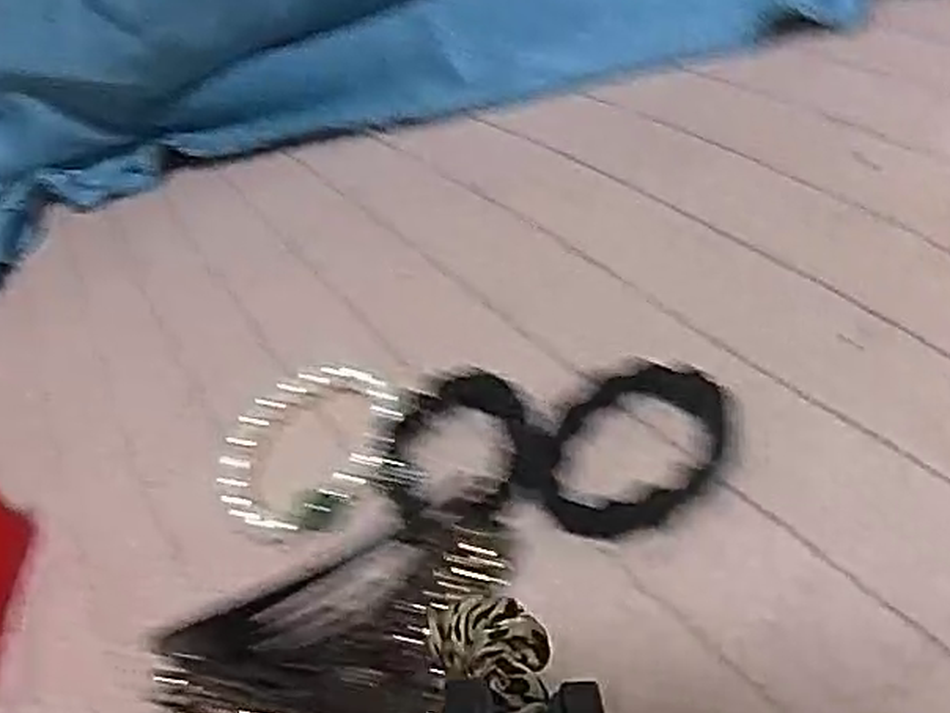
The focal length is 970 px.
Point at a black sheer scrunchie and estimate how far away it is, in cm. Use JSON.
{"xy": [681, 389], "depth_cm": 26.3}
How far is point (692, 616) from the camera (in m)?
0.221
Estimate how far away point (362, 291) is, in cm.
36.2
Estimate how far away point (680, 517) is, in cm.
23.9
